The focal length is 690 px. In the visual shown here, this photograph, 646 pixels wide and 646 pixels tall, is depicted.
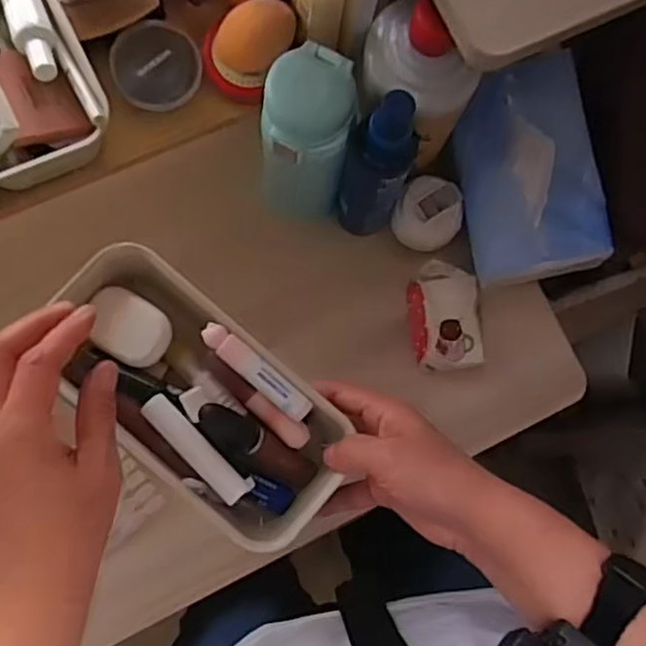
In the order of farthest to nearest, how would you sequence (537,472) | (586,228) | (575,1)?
(537,472), (586,228), (575,1)

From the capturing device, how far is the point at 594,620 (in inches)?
13.31

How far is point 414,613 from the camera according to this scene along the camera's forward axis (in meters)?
0.45

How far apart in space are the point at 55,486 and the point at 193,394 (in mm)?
108

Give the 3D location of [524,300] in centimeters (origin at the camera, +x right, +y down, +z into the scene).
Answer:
(17.7, -1.9, 60.5)

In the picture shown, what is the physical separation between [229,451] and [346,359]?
0.20 m

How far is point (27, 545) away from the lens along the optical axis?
31.9 centimetres

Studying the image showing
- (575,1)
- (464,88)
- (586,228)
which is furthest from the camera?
(586,228)

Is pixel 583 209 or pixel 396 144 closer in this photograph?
pixel 396 144

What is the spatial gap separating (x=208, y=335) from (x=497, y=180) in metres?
0.26

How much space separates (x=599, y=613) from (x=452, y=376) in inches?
9.81

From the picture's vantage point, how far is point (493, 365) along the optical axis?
60.7 centimetres

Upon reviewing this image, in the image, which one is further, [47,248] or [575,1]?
[47,248]

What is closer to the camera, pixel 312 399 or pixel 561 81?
pixel 312 399

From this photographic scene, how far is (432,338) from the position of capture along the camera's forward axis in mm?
566

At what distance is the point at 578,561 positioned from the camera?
1.140ft

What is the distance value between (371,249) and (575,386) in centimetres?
20.8

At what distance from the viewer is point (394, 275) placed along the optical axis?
0.58 m

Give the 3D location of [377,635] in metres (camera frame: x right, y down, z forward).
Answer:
(0.034, 0.193, 0.414)

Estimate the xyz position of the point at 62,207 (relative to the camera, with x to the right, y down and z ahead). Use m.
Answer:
(-0.215, -0.094, 0.579)

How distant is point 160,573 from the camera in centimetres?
52.8

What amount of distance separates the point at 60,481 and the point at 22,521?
0.080 ft

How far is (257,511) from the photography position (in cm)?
43.5
